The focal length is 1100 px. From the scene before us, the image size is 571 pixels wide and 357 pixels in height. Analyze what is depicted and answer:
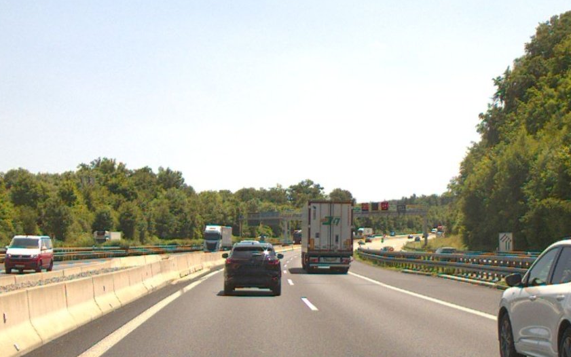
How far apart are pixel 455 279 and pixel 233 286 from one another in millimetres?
23734

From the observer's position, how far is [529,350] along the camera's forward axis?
1329 cm

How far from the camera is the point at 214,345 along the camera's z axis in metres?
17.1

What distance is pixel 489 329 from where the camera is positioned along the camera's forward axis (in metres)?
20.8

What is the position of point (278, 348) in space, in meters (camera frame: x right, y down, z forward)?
(-0.11, 2.46, 16.52)

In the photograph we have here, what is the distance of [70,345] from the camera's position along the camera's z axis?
16549mm

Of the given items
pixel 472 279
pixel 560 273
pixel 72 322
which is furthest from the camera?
pixel 472 279

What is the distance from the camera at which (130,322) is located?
71.1ft

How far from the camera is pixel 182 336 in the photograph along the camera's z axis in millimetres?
18378

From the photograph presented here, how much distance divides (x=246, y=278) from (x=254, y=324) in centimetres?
1134

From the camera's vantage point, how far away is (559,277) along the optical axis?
12.5 meters

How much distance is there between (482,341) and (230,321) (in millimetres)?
6024

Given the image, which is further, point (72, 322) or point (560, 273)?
point (72, 322)

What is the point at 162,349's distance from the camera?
52.8 feet

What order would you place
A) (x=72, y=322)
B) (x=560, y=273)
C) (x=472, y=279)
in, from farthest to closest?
1. (x=472, y=279)
2. (x=72, y=322)
3. (x=560, y=273)

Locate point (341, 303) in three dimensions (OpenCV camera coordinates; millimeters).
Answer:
(1504, 3233, 29780)

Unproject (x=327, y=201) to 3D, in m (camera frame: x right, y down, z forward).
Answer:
(2.33, 1.25, 61.41)

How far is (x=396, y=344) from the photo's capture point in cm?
1738

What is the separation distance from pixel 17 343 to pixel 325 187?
4712 cm

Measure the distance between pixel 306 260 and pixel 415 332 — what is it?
52.2 meters

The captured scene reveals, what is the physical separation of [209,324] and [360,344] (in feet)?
15.1
